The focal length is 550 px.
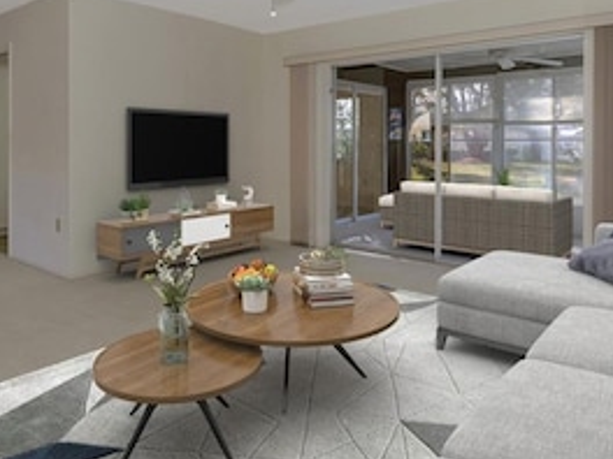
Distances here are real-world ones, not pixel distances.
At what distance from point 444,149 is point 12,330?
4580 millimetres

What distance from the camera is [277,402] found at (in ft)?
8.53

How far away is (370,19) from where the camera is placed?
5500 mm

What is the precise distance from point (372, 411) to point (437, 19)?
12.7 ft

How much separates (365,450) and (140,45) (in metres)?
4.13

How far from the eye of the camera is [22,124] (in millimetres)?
4931

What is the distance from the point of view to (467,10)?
4.92m

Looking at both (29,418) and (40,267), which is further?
(40,267)

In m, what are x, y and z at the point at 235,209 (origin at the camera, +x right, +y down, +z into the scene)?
(-0.77, -0.25, 5.58)

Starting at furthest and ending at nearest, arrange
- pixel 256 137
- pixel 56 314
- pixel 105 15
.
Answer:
1. pixel 256 137
2. pixel 105 15
3. pixel 56 314

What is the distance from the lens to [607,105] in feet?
14.7

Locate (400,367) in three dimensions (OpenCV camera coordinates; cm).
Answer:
(44, 66, 302)

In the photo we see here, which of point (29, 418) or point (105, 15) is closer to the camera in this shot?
point (29, 418)

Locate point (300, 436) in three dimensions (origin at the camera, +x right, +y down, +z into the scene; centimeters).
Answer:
(-5, 79, 234)

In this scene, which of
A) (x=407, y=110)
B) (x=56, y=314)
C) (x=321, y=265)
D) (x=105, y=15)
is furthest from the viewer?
(x=407, y=110)

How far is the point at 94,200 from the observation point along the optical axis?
15.6 ft

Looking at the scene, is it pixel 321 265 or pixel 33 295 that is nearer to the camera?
pixel 321 265

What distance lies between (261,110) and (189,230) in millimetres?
2123

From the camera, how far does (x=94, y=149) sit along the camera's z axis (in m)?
4.68

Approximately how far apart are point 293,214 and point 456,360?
3.55m

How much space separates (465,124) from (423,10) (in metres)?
1.66

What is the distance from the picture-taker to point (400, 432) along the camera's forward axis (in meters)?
2.43

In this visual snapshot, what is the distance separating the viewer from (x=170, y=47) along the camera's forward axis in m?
5.22
